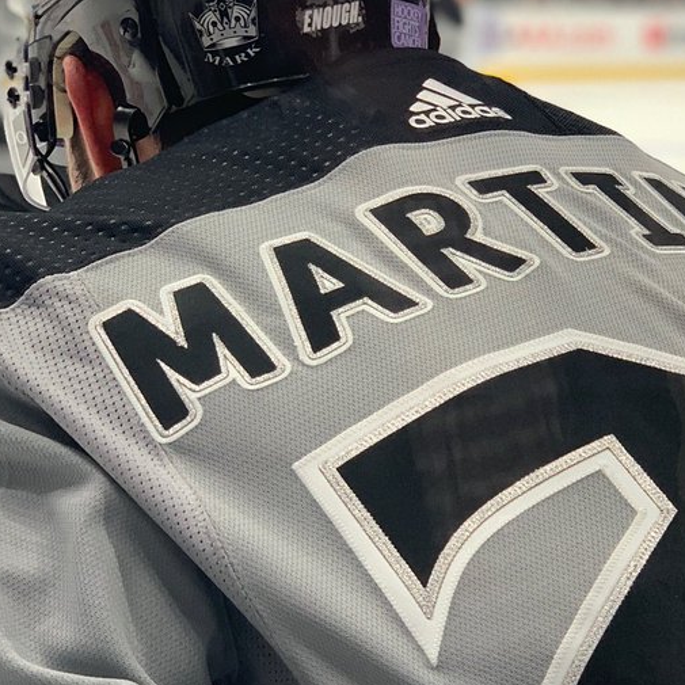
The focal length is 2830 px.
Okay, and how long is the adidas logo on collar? 5 centimeters.
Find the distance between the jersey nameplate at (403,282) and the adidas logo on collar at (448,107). 15 centimeters.
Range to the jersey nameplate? 133 centimeters.
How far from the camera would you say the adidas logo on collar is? 145 centimeters.
